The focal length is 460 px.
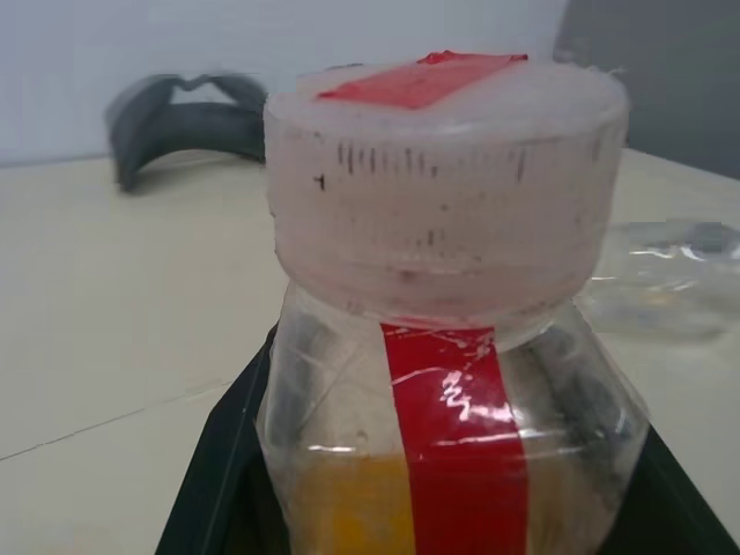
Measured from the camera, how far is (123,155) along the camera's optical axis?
15.66 inches

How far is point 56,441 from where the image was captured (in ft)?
0.628

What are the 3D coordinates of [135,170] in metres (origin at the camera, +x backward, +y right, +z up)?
(-0.403, -0.205, 0.097)

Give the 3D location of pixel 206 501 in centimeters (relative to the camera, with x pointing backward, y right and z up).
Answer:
(-5.6, -2.0, -2.7)

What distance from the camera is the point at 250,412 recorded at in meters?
0.066

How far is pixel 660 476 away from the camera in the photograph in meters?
0.061

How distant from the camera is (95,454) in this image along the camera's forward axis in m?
0.187

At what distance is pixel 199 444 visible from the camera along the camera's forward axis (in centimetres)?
6.4

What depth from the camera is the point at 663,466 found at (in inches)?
2.43

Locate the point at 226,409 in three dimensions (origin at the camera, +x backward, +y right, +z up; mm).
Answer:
(-68, -21, -19)

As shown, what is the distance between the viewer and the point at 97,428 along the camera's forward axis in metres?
0.198

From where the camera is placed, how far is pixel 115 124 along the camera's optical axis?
406 millimetres
